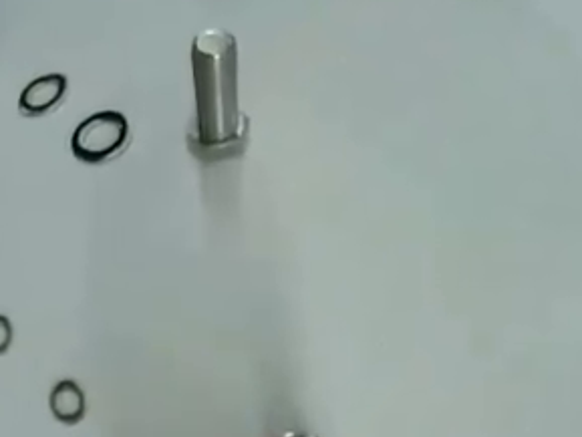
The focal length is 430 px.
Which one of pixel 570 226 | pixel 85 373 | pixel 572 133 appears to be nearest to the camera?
pixel 85 373

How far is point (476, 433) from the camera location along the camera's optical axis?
6.48 inches

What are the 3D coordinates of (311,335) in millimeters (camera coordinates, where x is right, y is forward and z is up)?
(9, 181, -51)

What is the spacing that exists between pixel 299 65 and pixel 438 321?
0.564 feet

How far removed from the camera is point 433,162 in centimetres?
23.2

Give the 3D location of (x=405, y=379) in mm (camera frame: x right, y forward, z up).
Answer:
(51, 175, -70)

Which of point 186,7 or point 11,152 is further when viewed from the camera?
point 186,7

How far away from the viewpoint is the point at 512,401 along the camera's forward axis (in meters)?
0.17

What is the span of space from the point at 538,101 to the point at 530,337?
182 millimetres

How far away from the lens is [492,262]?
0.21m

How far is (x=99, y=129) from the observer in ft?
0.73

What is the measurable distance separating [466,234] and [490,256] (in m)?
0.02

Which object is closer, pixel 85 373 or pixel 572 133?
pixel 85 373

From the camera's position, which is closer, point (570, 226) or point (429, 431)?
point (429, 431)

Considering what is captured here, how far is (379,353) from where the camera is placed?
179mm

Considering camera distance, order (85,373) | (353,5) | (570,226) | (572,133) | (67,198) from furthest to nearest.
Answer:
(353,5) > (572,133) > (570,226) > (67,198) > (85,373)

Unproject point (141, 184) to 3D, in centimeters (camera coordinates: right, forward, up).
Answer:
(-7.5, 20.8, 1.9)

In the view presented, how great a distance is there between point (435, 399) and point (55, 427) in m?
0.17

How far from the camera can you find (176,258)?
0.19 meters

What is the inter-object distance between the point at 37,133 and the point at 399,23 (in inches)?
10.22

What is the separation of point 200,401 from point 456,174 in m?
0.18

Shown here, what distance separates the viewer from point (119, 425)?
0.507 ft

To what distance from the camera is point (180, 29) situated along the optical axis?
267 mm
